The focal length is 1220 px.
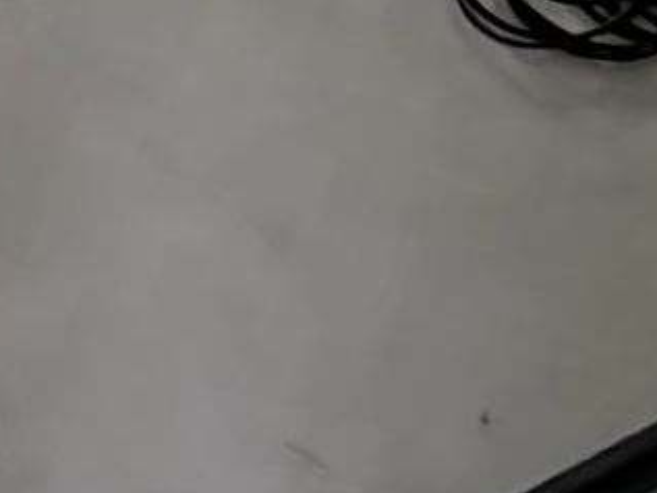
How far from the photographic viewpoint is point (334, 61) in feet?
4.422

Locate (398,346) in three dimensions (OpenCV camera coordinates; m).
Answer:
(0.075, 0.107, 1.307)

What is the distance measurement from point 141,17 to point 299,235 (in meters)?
0.297

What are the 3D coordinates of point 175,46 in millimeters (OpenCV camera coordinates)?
(-169, -220, 1344)

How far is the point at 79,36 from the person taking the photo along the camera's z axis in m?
1.353

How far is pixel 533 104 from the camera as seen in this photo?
4.494ft

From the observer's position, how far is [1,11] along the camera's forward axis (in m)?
1.353

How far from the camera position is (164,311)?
133.4 centimetres

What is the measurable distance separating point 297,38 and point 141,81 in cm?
17.8

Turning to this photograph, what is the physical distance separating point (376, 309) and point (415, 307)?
42 millimetres

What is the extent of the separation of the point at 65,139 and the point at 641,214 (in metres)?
0.638

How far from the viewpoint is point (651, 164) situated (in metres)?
1.357

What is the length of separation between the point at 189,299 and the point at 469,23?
45.9cm

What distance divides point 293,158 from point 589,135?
335 mm

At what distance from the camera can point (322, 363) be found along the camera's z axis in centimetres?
128.6

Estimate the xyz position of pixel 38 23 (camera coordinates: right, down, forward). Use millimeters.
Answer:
(-320, -246, 1353)

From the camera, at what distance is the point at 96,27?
1349 mm

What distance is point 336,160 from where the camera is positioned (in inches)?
52.29
